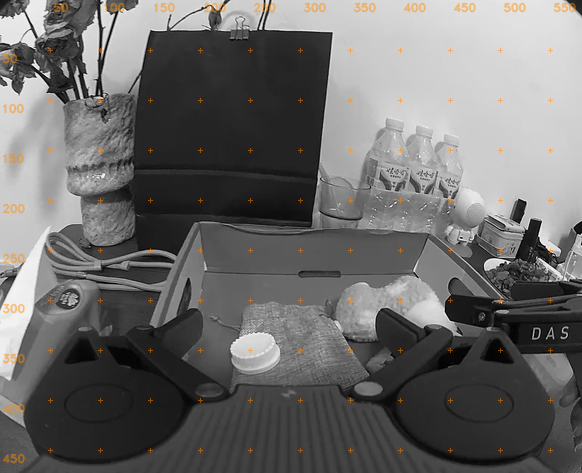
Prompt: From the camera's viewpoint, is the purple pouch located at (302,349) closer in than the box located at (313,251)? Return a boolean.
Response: true

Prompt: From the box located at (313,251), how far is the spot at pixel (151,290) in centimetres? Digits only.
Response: 21

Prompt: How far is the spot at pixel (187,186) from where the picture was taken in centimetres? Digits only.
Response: 34

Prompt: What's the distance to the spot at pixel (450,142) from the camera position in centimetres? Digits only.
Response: 42

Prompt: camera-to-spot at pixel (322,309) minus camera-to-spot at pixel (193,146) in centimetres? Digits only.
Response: -5

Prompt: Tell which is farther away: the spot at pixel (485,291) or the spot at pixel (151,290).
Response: spot at pixel (151,290)

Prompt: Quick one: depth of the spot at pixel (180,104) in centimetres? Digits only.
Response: 30

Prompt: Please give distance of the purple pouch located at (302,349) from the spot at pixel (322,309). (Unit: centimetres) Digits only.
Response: 7

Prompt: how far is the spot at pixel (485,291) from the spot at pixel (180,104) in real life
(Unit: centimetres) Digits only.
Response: 44

